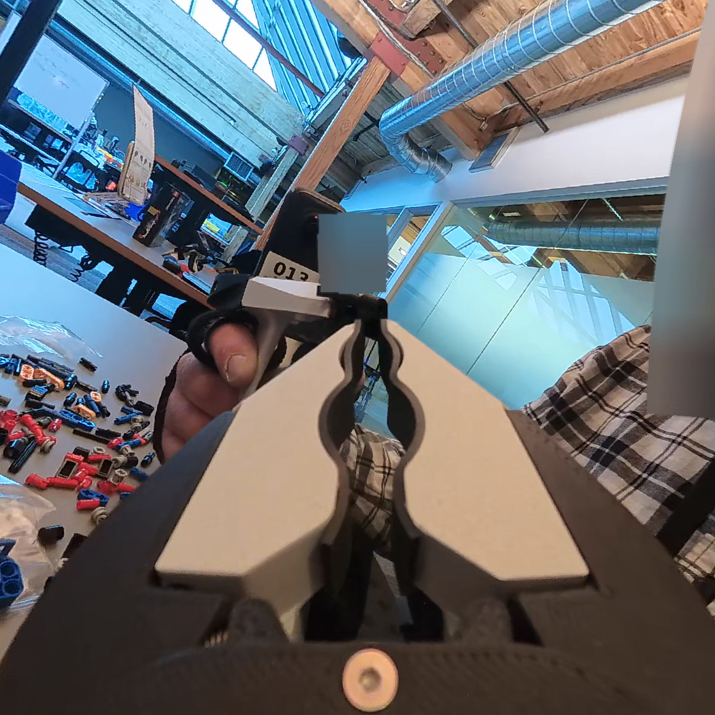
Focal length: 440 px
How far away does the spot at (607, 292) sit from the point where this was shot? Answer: The spot at (607, 292) sits about 302.0cm away.
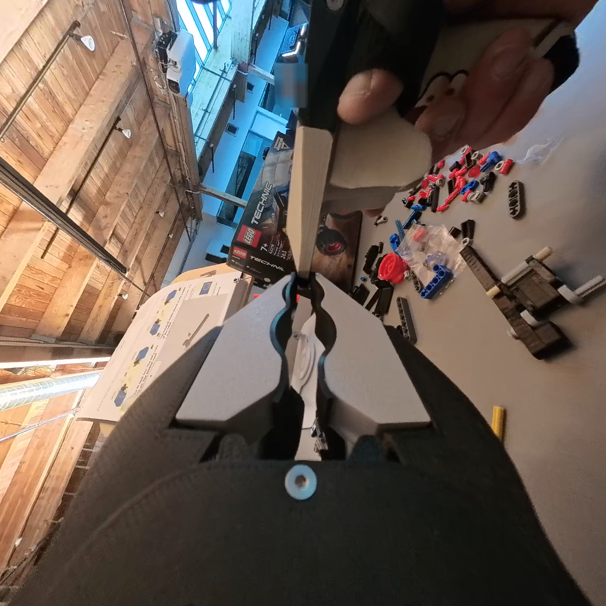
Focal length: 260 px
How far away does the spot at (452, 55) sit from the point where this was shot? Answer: The spot at (452, 55) sits about 11.5cm away.
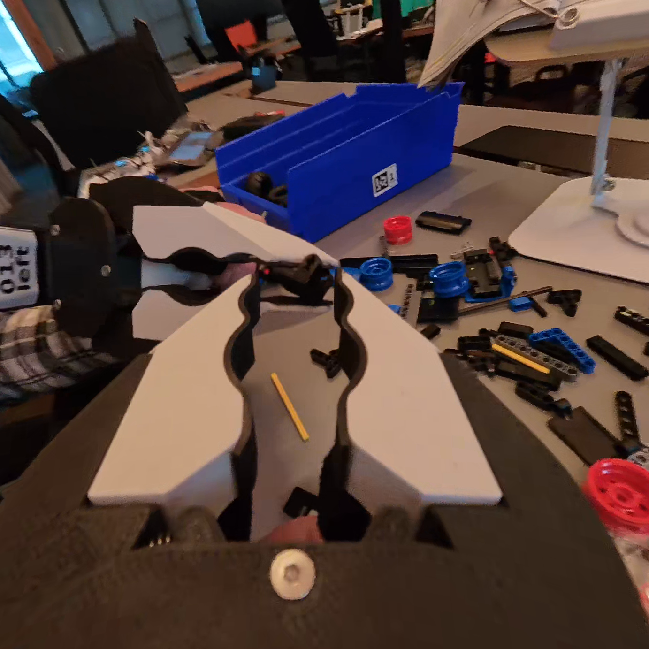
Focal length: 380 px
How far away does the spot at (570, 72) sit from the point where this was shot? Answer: The spot at (570, 72) sits about 215.6cm away.
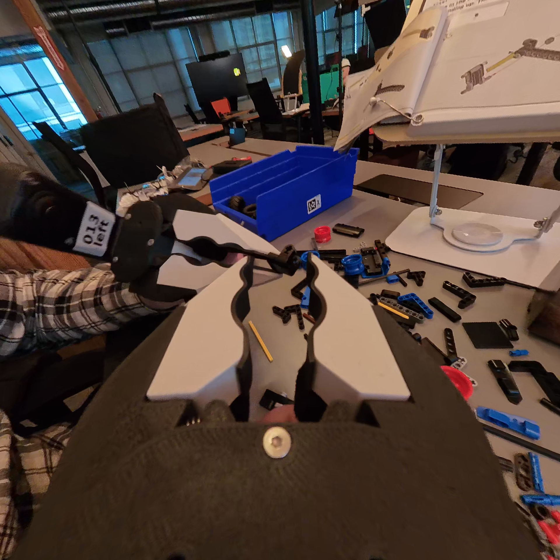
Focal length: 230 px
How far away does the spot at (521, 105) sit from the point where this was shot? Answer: The spot at (521, 105) sits about 23.8cm away.
